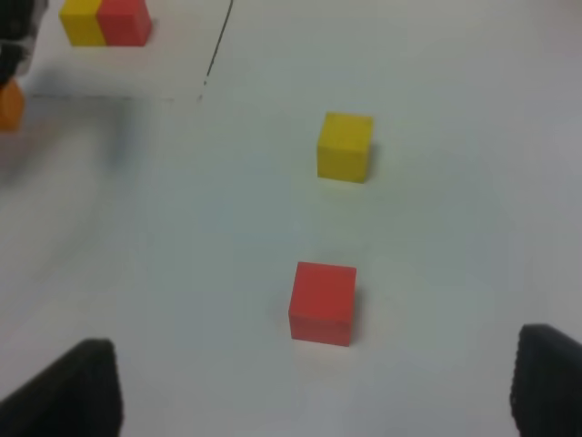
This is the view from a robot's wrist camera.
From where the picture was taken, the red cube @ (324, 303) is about 35.6 cm away.
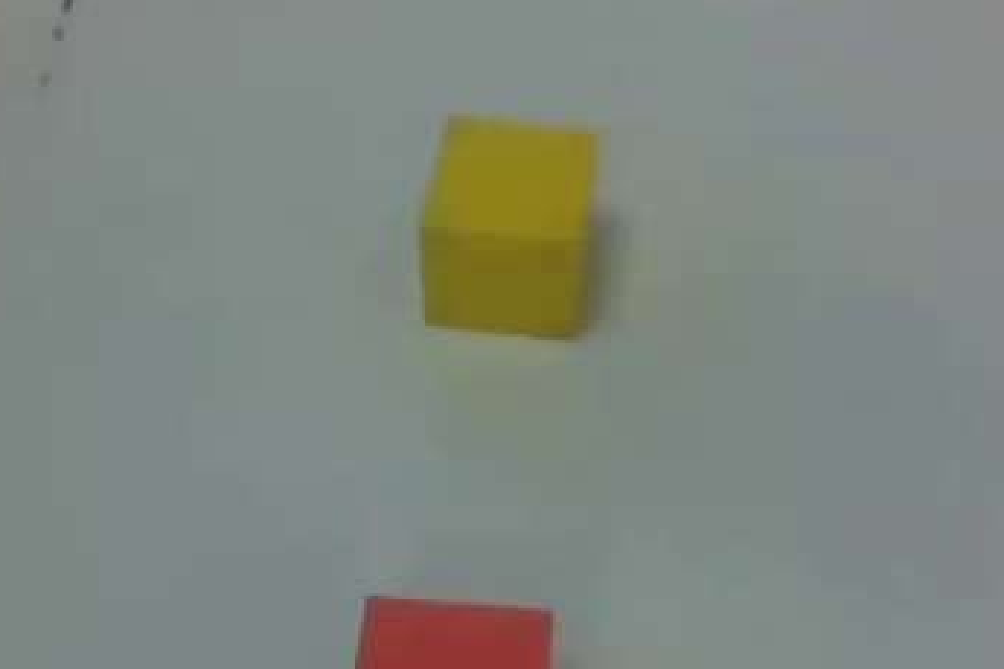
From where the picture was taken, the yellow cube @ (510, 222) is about 44.0 cm away.
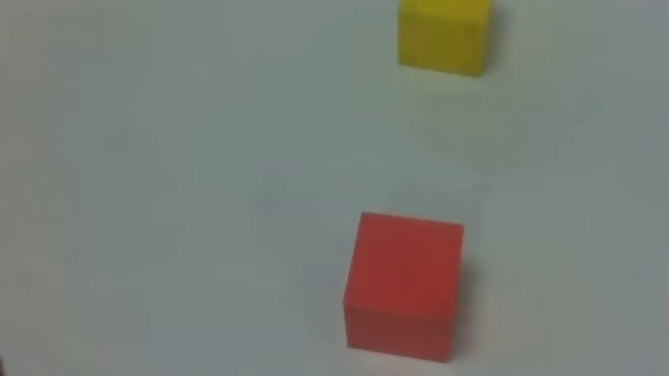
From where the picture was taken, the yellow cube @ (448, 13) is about 43.9 cm away.
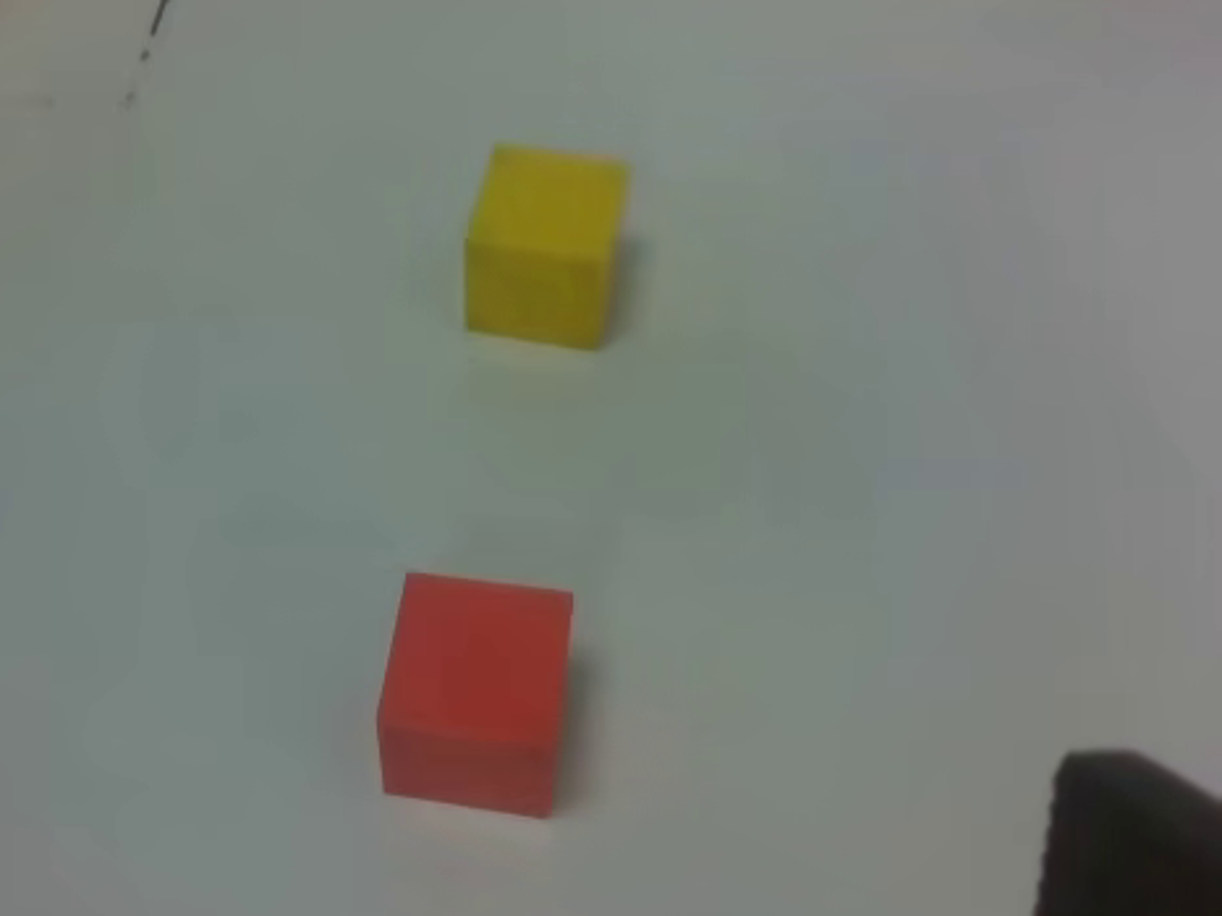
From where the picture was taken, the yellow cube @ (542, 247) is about 43.9 cm away.
